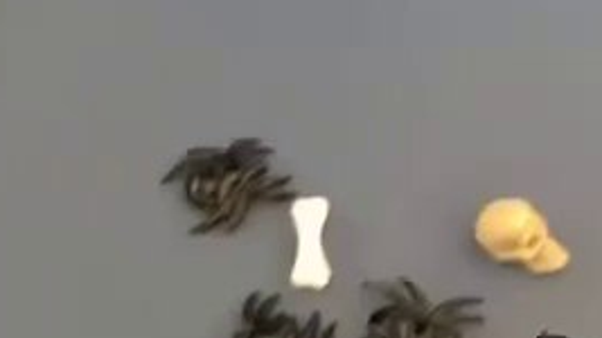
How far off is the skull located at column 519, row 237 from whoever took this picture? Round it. Maybe 18 cm.
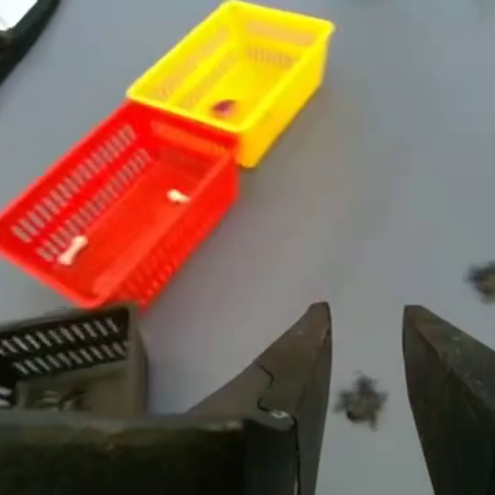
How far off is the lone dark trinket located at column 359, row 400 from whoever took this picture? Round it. Maybe 26 cm.
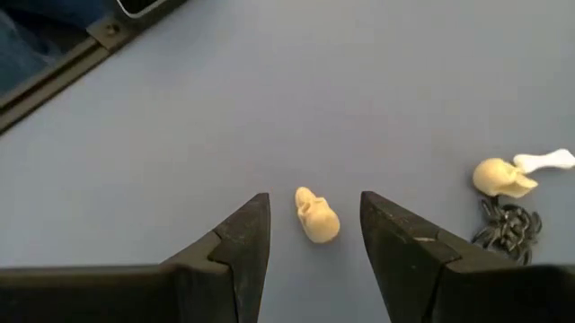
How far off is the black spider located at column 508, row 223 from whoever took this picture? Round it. Maybe 12 cm.
